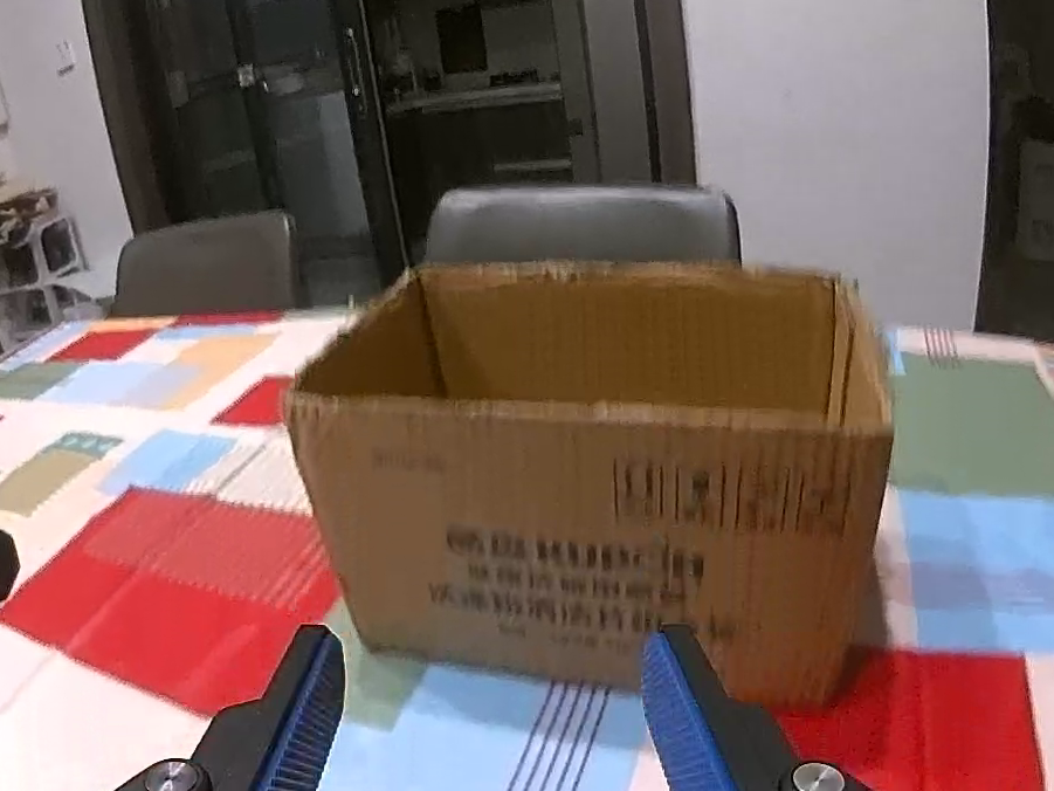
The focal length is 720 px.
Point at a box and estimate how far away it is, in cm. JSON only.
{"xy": [550, 460], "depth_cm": 24.9}
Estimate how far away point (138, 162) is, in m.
1.795
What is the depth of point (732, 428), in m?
0.219
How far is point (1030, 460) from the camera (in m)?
0.401
